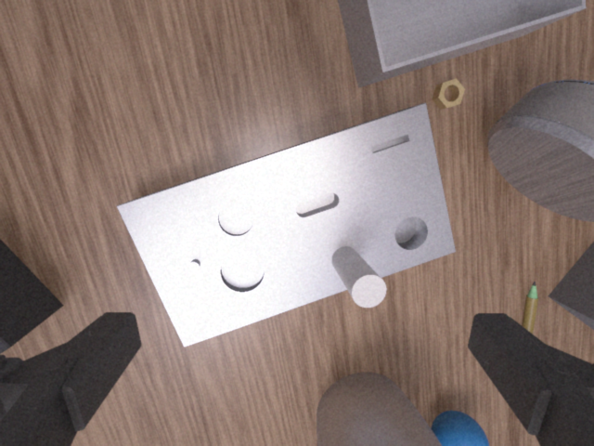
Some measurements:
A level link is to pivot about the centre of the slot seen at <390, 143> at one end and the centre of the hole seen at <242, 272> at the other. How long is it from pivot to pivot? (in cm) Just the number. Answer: 12.2
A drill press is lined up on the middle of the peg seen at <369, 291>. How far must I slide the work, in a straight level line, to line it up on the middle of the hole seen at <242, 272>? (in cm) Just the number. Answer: 6.7
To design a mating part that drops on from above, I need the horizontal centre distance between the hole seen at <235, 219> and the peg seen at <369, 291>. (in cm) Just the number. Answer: 7.5
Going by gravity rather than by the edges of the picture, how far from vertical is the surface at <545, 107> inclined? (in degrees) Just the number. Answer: 18
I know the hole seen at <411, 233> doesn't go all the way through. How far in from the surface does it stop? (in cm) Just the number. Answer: 1.6
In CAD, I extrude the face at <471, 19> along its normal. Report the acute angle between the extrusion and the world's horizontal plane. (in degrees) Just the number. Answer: 90
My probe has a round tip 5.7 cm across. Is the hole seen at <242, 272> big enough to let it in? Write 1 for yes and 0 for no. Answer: 0
